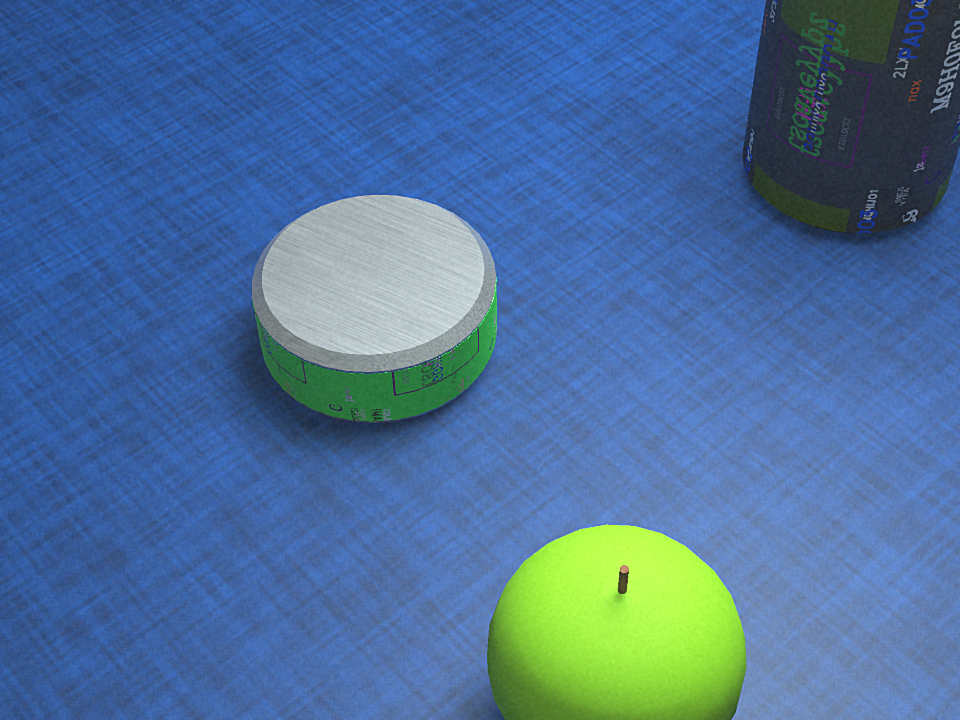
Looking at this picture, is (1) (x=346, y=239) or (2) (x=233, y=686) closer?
(2) (x=233, y=686)

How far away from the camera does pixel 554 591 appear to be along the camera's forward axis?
399mm

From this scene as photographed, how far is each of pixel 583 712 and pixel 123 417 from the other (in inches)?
8.44

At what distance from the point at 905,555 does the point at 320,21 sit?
1.158 feet

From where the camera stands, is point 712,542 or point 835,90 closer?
point 712,542

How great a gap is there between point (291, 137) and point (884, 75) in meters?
0.24

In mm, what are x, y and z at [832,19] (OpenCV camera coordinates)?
(118, -114, 504)

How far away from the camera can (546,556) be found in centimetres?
41.2

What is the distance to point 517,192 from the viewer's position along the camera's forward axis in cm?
59.4

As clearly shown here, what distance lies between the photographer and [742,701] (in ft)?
1.47

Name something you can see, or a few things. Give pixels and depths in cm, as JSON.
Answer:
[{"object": "can", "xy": [376, 308], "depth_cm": 50.6}]

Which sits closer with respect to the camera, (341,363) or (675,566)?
(675,566)

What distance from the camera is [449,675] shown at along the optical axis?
454mm

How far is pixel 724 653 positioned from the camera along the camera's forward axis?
39.7 centimetres

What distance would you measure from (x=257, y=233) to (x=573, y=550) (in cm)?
22.9

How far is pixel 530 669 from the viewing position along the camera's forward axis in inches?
15.52

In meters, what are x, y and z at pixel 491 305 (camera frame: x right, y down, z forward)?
(0.004, -0.019, 0.514)

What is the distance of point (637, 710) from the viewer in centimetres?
38.6
